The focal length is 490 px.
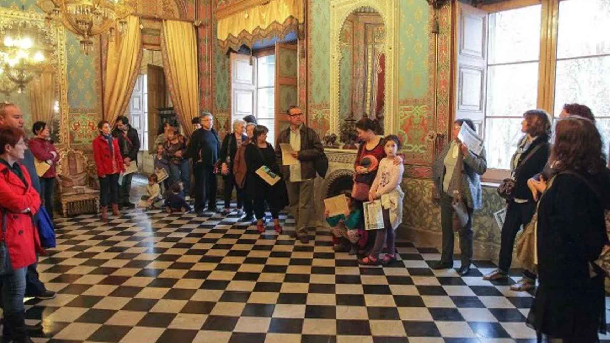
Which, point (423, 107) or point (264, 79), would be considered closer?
point (423, 107)

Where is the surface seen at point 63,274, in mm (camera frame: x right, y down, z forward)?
(-2399, 1023, 4832)

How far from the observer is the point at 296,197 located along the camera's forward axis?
629cm

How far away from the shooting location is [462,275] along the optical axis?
4.79m

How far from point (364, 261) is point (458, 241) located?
1273mm

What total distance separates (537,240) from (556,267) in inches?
6.6

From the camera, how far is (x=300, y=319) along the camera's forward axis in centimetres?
373

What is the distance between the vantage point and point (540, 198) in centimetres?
249

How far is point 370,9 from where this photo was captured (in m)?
7.20

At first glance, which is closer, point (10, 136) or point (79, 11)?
point (10, 136)

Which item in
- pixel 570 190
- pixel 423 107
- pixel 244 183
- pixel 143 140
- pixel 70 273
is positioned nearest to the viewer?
pixel 570 190

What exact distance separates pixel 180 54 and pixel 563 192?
826 cm

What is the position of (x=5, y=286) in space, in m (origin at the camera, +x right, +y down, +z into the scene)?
(-1.90, 0.73, 3.10)

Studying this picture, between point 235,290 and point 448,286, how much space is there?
1.95 m

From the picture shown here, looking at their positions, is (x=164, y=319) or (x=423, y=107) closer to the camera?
(x=164, y=319)

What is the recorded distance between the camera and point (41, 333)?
345 cm

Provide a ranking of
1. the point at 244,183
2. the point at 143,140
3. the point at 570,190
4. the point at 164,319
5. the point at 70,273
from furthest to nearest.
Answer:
the point at 143,140 → the point at 244,183 → the point at 70,273 → the point at 164,319 → the point at 570,190

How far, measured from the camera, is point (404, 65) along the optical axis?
20.0 ft

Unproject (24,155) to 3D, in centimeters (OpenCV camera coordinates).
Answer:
(-202, -11, 350)

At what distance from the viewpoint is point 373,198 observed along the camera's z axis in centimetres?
509

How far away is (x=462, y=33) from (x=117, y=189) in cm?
575

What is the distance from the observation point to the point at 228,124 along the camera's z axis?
9.48m

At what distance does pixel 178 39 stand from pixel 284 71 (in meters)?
2.52
